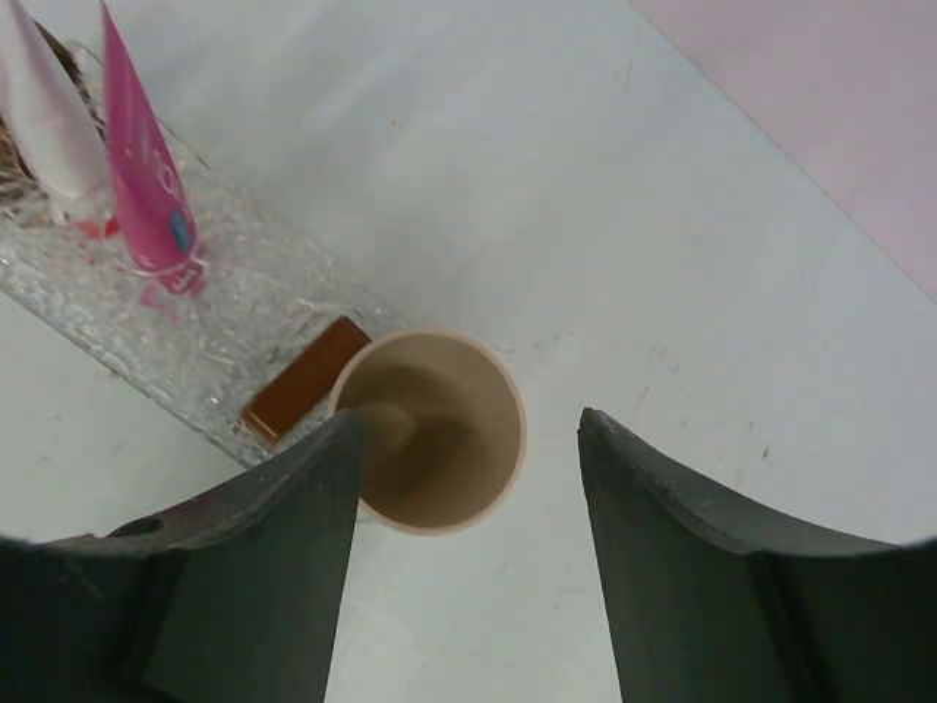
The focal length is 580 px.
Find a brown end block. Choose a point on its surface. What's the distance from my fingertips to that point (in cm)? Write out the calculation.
Where the fingertips would meet: at (470, 420), depth ≈ 14.9 cm
Brown end block: at (274, 410), depth ≈ 22.3 cm
Ahead = object depth - fingertip depth = 22.3 - 14.9 = 7.4 cm
Right of the fingertips ≈ -7.7 cm
Down from the fingertips ≈ 0.5 cm
Total distance = √(ahead² + right² + down²) = √(7.4² + (-7.7)² + 0.5²) = 10.7 cm
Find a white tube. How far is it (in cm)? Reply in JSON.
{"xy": [53, 131], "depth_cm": 19.9}
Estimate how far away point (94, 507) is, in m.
0.265
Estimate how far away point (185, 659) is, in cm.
6.3
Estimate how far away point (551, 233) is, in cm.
38.1
